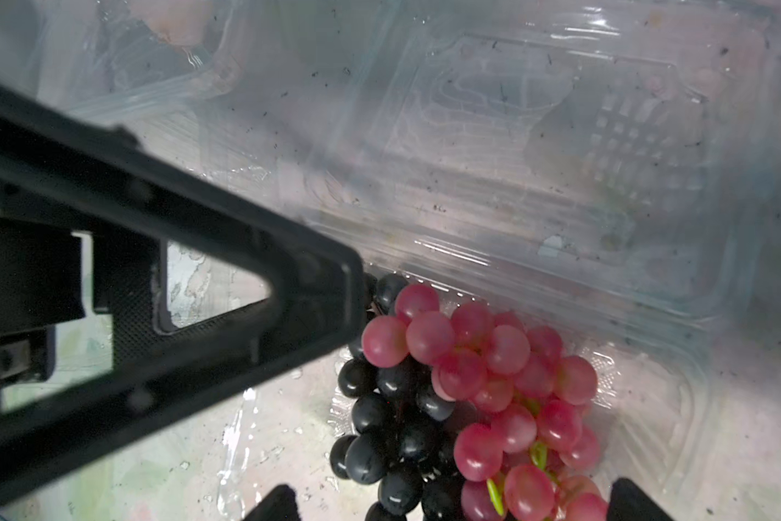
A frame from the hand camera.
> If the image were cropped to keep only x >= width / 2, would the lid located at [538, 116] be cut out? Return JSON.
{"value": "no"}
> Which border of the frame, right or left, lies furthest from the open container located at [680, 390]? Return JSON.
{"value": "left"}
